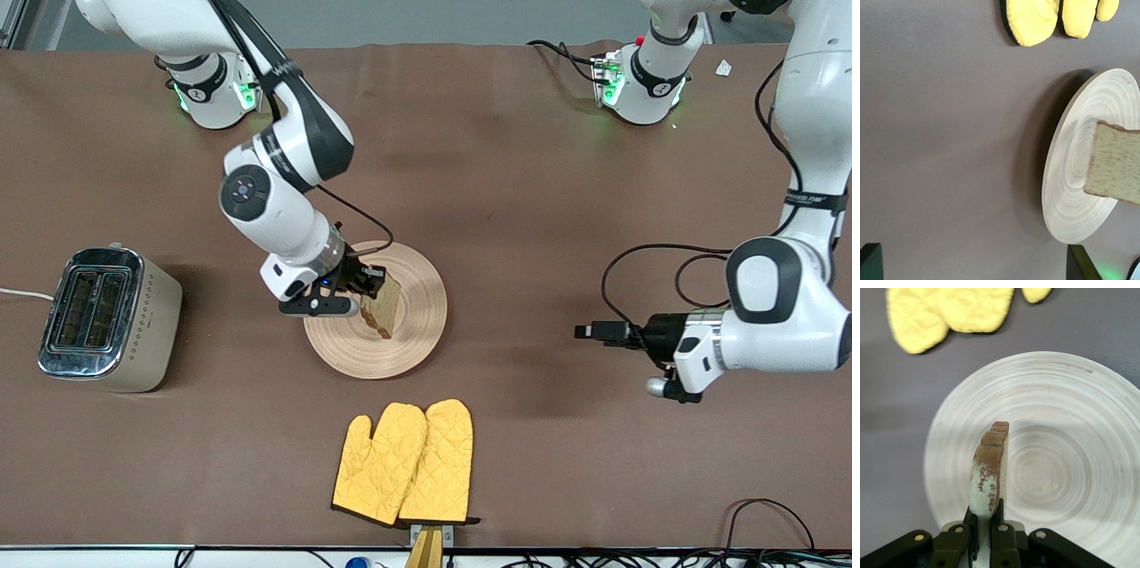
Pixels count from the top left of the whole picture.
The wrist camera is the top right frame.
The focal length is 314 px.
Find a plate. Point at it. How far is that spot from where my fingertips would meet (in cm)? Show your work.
Where the fingertips would meet: pixel (974, 262), depth ≈ 16.4 cm
Plate: pixel (1079, 142), depth ≈ 52.0 cm
Ahead = object depth - fingertip depth = 52.0 - 16.4 = 35.6 cm
Right of the fingertips ≈ 15.3 cm
Down from the fingertips ≈ -6.6 cm
Total distance = √(ahead² + right² + down²) = √(35.6² + 15.3² + (-6.6)²) = 39.3 cm
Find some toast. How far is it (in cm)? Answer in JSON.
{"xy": [1136, 177], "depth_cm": 46.3}
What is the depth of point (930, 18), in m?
0.297
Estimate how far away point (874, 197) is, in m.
0.304
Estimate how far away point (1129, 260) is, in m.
0.917
